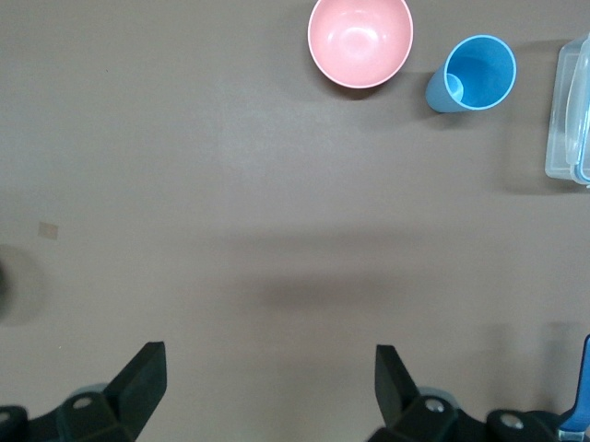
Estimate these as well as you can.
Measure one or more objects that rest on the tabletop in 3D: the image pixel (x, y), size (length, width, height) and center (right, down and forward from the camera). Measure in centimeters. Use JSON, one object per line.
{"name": "blue cup", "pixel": [479, 72], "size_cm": [8.5, 8.0, 10.5], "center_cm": [21.6, -18.2, 46.4]}

